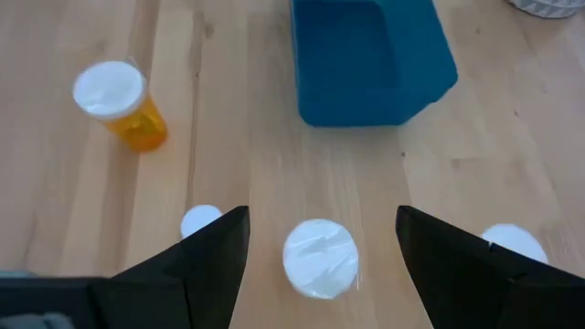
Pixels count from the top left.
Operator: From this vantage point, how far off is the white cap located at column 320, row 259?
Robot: Around 6.7 inches.
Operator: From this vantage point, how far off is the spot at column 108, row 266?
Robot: Around 8.6 inches.
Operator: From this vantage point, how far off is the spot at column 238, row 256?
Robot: Around 3.5 inches.
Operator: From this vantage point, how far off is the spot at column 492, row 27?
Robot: Around 13.6 inches.
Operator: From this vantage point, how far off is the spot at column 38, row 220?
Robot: Around 8.9 inches.
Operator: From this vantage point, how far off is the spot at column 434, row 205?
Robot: Around 10.1 inches.
